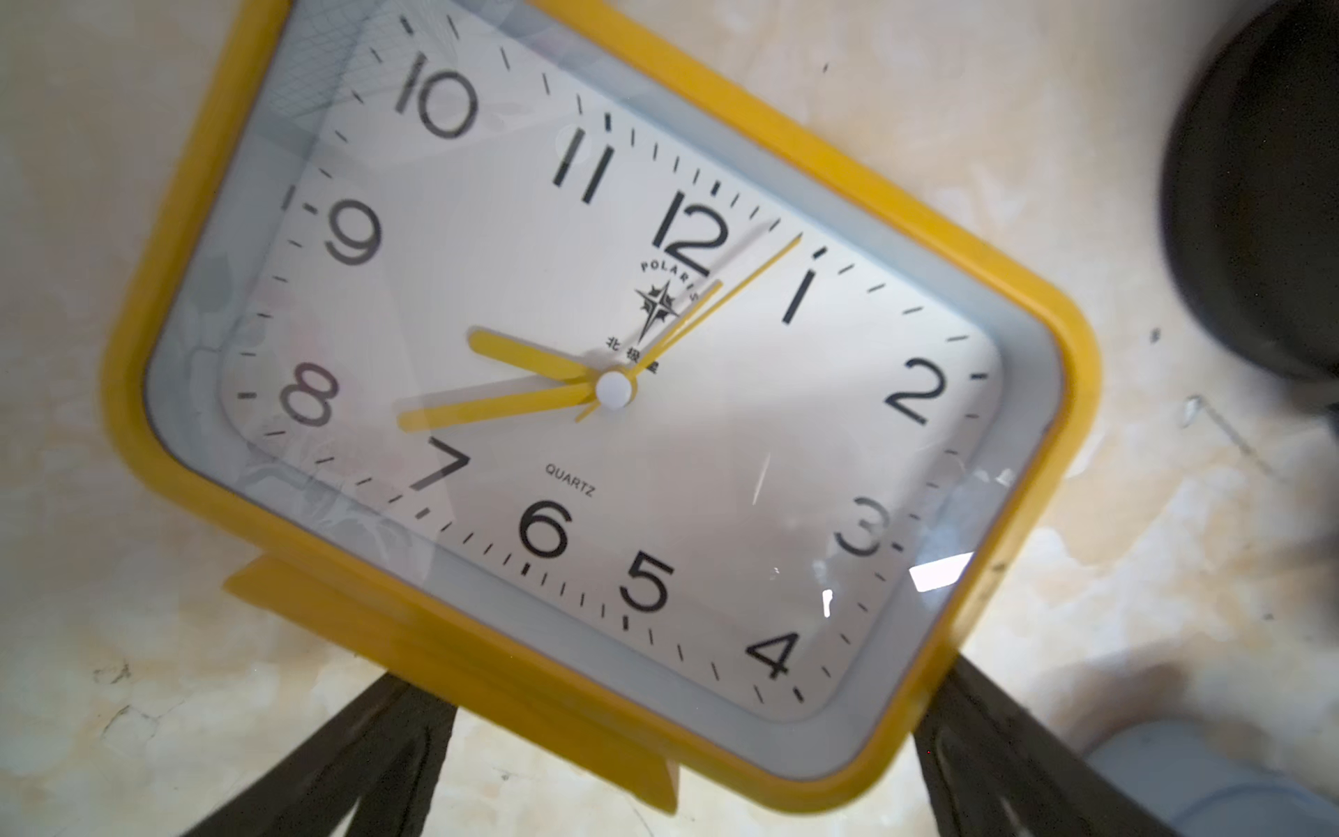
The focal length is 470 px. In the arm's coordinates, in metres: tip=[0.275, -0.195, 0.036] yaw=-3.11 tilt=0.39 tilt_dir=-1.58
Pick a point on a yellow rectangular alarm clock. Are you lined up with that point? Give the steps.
Yellow rectangular alarm clock: at (609, 390)
Where the gripper would land: (673, 605)
Error right in the picture ≈ -0.011 m
Error up in the picture ≈ 0.052 m
Picture right, in the arm's axes = (cos(yaw), sin(yaw)) = (cos(-3.11), sin(-3.11)) = (-1.000, -0.032)
Picture up, in the arm's axes = (-sin(yaw), cos(yaw)) = (0.032, -1.000)
Move = error right * picture right + error up * picture up = -0.011 * (-1.000, -0.032) + 0.052 * (0.032, -1.000) = (0.013, -0.052) m
New position = tip + move = (0.275, -0.195) + (0.013, -0.052) = (0.288, -0.247) m
Length of the move = sqrt(0.013^2 + (-0.052)^2) = 0.054 m
Lined up (within 0.02 m)? 0.054 >= 0.02, so no
